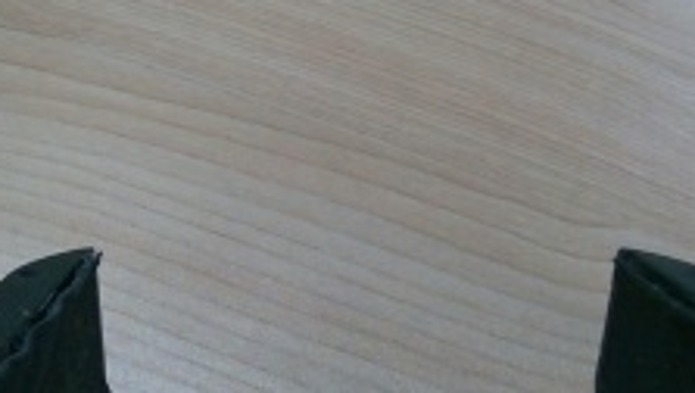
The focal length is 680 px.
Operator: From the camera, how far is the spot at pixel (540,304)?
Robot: About 157 millimetres.
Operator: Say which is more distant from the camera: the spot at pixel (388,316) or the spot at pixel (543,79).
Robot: The spot at pixel (543,79).
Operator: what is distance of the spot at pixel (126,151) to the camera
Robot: About 171 millimetres.
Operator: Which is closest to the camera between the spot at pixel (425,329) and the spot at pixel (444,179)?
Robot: The spot at pixel (425,329).
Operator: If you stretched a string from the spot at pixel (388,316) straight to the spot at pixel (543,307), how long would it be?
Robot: About 36 millimetres.
